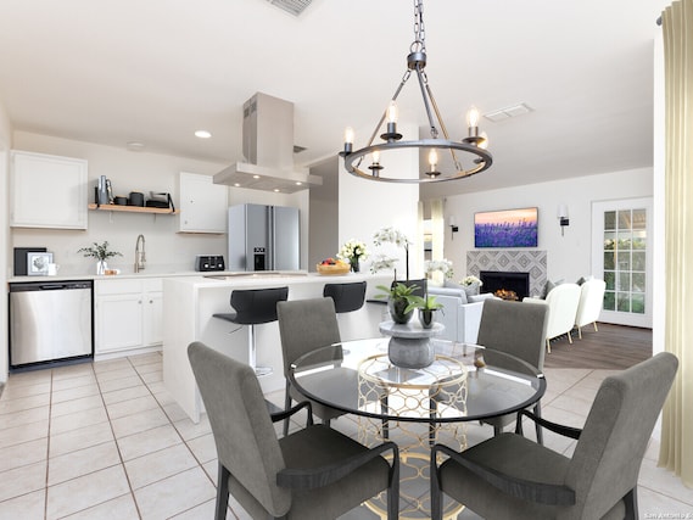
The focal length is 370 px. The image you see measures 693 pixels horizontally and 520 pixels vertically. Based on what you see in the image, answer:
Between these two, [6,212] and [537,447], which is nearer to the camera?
[537,447]

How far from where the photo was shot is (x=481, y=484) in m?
1.16

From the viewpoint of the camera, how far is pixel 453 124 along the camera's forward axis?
13.2 feet

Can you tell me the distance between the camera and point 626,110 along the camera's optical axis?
3.53 meters

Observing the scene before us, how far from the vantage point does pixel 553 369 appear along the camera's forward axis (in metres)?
3.67

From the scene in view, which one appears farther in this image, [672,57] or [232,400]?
[672,57]

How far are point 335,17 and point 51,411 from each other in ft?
11.3

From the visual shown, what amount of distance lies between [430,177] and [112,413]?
2880 mm

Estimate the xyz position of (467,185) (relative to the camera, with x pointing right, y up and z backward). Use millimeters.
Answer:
(2442, 1499, -7346)

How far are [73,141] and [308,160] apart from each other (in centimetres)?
292

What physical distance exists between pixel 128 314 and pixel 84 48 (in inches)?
109

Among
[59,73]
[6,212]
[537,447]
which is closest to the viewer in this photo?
[537,447]

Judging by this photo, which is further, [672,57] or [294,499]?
[672,57]

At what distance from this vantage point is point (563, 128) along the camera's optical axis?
407 centimetres

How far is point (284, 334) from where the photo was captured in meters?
2.18

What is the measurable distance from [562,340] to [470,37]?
425 cm

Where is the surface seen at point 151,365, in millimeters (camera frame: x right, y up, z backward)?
(-2063, -1126, -4005)

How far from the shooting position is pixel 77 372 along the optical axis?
3815mm

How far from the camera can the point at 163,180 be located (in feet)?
17.4

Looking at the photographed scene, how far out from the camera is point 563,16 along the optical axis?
2.18 meters

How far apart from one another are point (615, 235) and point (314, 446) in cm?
670

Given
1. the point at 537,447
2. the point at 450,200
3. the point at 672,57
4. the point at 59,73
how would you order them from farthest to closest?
the point at 450,200 → the point at 59,73 → the point at 672,57 → the point at 537,447

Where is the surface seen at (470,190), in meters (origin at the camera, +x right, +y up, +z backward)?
(2.69, 1.50, -7.85)
